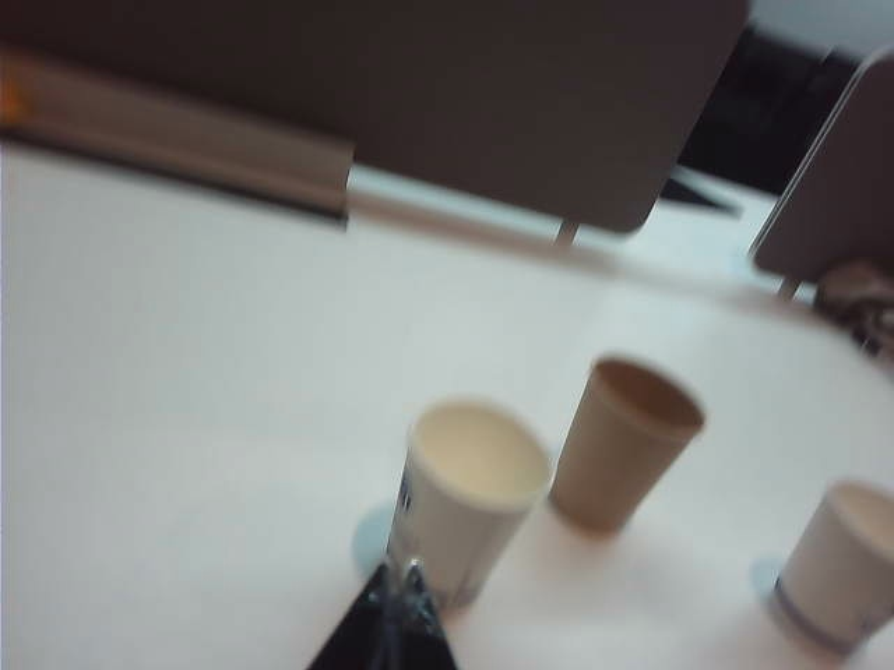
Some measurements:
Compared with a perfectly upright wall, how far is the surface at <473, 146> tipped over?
3°
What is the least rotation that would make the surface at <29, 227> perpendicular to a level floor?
90°
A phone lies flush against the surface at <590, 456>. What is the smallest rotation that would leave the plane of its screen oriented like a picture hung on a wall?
7°
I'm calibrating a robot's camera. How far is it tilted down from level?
29°
